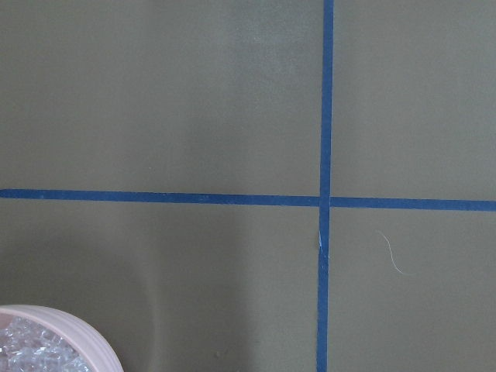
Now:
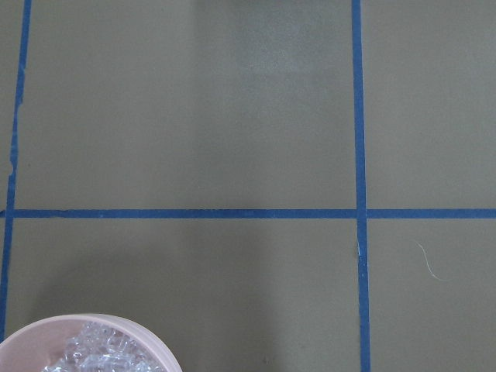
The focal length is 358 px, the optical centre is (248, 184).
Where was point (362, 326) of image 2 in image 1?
[320, 321]
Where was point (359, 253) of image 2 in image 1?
[320, 244]
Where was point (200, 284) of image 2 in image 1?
[149, 273]
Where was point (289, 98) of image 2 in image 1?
[252, 72]
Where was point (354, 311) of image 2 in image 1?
[312, 305]
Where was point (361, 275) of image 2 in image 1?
[321, 267]
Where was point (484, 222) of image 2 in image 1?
[454, 214]
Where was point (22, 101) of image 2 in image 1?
out of view
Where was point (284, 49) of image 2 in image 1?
[249, 17]
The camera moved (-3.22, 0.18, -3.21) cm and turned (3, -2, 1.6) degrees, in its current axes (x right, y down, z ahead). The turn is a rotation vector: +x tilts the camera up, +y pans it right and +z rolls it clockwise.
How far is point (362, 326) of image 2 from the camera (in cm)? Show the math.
Match in image 1: (320, 321)
Lens distortion: small
Corrected for the turn = (320, 321) rotated by (-3, 2, -1.6) degrees = (339, 342)
Shift in x = 339 - 362 = -23 px
Pixels from centre = 339 - 248 = 91 px
Depth = (focal length · move right - pixels from centre · move ahead) / shift = (358 · (-3.22) - 91 · (-3.21)) / (-23) = (-1152.76 - (-292.11)) / (-23) = -860.65 / (-23) = 37.4 cm
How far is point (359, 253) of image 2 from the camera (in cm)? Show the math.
Match in image 1: (320, 244)
Lens distortion: small
Corrected for the turn = (320, 244) rotated by (-3, 2, -1.6) degrees = (336, 262)
Shift in x = 336 - 359 = -23 px
Pixels from centre = 336 - 248 = 88 px
Depth = (focal length · move right - pixels from centre · move ahead) / shift = (358 · (-3.22) - 88 · (-3.21)) / (-23) = (-1152.76 - (-282.48)) / (-23) = -870.28 / (-23) = 37.8 cm
